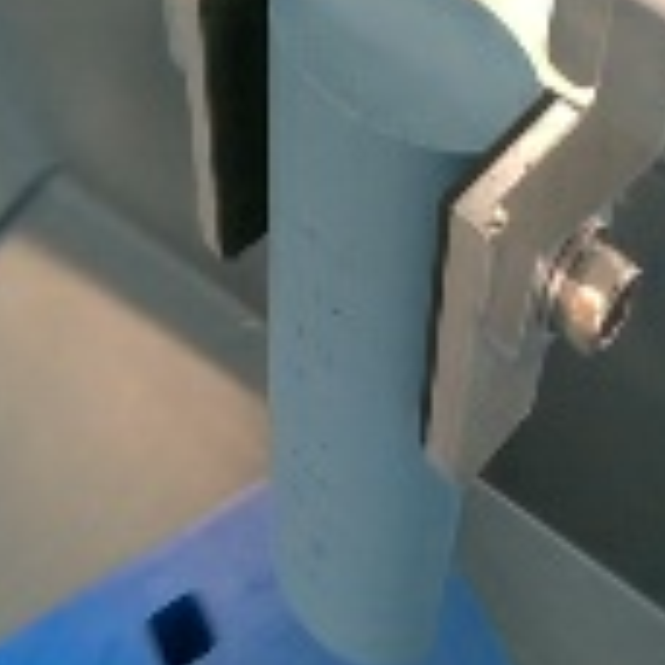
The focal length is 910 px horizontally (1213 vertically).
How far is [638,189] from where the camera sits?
1.214 ft

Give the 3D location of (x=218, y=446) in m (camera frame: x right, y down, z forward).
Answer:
(-0.059, 0.045, 0.470)

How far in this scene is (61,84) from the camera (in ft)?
1.75

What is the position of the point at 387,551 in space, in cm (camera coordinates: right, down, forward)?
(1.0, 2.9, 15.7)

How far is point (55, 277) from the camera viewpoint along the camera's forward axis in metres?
0.52

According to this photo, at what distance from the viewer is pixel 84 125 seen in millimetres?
534

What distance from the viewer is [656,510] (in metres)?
0.41

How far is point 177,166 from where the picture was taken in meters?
0.50

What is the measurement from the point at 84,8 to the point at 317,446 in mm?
403

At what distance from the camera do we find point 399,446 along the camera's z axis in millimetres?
144

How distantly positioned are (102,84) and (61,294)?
9.0 centimetres

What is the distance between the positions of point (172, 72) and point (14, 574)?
0.21 metres

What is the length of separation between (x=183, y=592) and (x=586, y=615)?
0.634 ft

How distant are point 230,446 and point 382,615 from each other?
1.021 ft

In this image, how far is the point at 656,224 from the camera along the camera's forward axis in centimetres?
37.0

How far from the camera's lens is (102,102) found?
521mm

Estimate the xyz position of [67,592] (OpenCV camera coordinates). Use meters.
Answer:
(-0.128, 0.093, 0.427)
